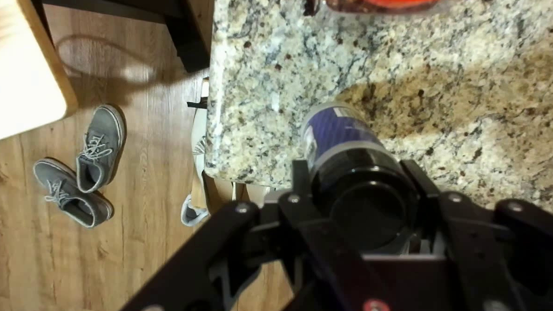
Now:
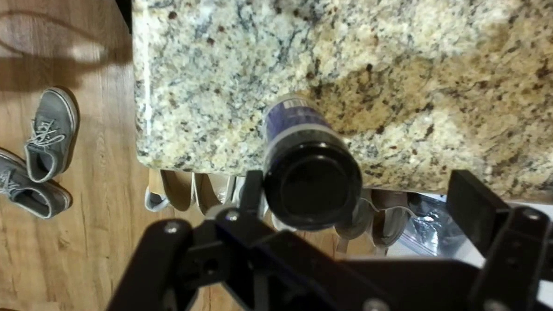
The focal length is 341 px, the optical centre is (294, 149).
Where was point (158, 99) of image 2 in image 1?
[228, 117]
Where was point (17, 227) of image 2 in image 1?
[62, 235]
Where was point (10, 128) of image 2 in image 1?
[64, 141]
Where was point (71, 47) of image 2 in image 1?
[124, 68]
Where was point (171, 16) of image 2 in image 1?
[246, 45]
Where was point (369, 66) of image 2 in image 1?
[420, 91]
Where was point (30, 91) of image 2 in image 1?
[84, 107]
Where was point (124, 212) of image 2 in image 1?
[160, 225]
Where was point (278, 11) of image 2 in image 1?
[339, 41]
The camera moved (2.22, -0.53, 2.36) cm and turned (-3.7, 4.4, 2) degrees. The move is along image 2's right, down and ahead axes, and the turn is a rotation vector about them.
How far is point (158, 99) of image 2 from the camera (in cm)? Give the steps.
In image 1: (228, 117)
Lens distortion: small
Corrected for the turn = (228, 117) rotated by (3.7, -4.4, -2) degrees = (198, 97)
Parallax in x = 198 − 158 = 40 px
Pixels from centre = 198 − 294 = -96 px
Depth = (focal length × move right − pixels from centre × move ahead) ÷ parallax = (341 × 2.22 − (-96) × 2.36) ÷ 40 = (757.02 − (-226.56)) ÷ 40 = 983.58 ÷ 40 = 24.6 cm
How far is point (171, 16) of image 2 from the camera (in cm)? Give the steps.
In image 1: (246, 45)
Lens distortion: small
Corrected for the turn = (246, 45) rotated by (3.7, -4.4, -2) degrees = (213, 21)
Parallax in x = 213 − 171 = 42 px
Pixels from centre = 213 − 294 = -81 px
Depth = (focal length × move right − pixels from centre × move ahead) ÷ parallax = (341 × 2.22 − (-81) × 2.36) ÷ 42 = (757.02 − (-191.16)) ÷ 42 = 948.18 ÷ 42 = 22.6 cm
